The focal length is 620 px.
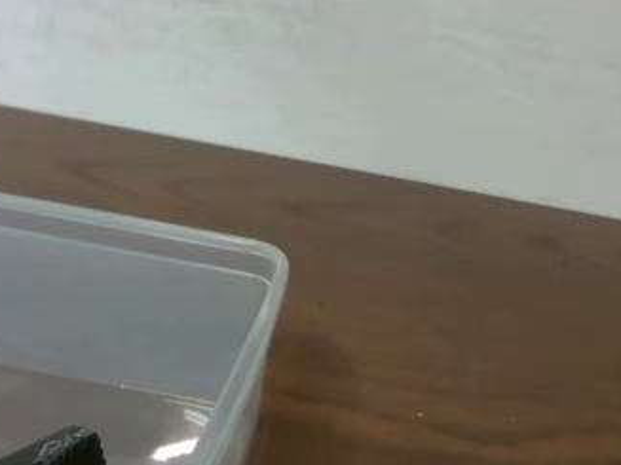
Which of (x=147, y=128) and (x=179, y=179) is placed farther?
(x=147, y=128)

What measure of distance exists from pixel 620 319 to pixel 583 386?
0.306 feet

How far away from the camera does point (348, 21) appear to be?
0.553 meters

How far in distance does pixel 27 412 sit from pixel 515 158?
1.472ft

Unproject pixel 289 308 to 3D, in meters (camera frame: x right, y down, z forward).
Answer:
(-0.013, 0.051, 0.412)

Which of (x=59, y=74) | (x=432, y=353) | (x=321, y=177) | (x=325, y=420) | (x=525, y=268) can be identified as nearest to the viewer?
(x=325, y=420)

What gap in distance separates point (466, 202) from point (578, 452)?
30.6cm

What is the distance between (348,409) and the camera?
1.102 ft

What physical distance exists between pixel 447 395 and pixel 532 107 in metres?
0.313

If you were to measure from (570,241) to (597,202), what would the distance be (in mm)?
74

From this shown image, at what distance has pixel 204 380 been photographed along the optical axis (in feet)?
1.073

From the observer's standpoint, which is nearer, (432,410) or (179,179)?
(432,410)

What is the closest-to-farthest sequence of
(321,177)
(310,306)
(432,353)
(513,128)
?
(432,353), (310,306), (513,128), (321,177)

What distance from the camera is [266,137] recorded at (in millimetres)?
626

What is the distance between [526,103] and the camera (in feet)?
1.791

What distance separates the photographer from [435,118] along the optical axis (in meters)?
0.574

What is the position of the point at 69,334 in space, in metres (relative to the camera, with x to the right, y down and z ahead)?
(-0.122, 0.053, 0.331)

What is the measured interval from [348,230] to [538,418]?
228 millimetres

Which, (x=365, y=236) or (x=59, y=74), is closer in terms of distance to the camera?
(x=365, y=236)

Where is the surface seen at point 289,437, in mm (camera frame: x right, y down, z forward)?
(-10, 105, 315)

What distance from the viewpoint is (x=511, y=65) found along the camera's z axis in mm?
535

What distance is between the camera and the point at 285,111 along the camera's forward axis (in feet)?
1.994

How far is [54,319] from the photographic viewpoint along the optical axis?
1.076 ft
